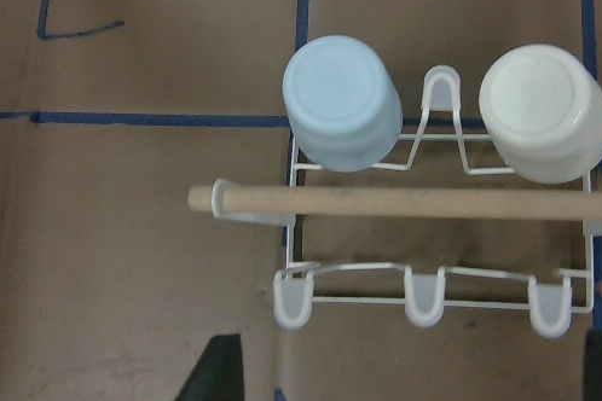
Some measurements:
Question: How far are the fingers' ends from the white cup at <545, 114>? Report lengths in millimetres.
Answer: 174

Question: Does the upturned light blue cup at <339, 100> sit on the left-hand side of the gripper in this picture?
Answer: yes

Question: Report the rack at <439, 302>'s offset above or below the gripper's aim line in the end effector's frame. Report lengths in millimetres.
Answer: down: 35

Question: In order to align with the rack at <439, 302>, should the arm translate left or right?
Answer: right

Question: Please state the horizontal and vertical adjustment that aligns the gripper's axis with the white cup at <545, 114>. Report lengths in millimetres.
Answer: right: 81; up: 57

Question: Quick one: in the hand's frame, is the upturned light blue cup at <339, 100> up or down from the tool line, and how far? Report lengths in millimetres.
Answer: up: 64

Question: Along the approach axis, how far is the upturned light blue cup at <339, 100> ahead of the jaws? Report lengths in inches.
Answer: 6.0

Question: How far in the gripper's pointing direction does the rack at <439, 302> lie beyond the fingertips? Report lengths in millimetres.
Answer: 116

